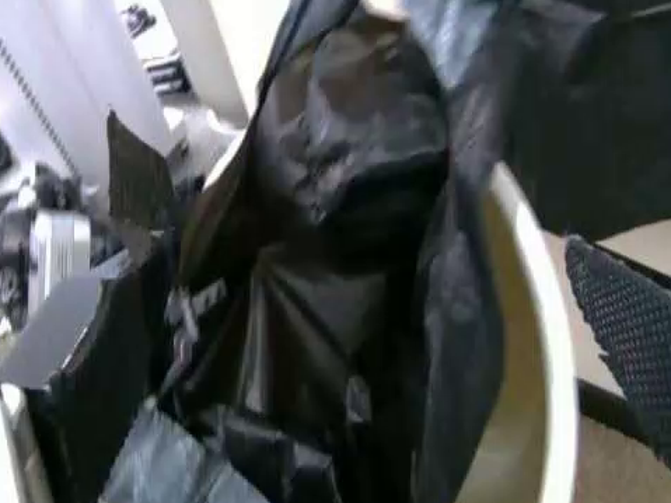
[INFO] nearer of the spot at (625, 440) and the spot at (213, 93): spot at (625, 440)
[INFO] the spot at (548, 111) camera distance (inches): 14
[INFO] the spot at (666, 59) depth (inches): 13
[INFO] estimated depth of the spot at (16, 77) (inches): 39
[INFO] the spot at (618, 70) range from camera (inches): 13
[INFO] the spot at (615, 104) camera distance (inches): 13
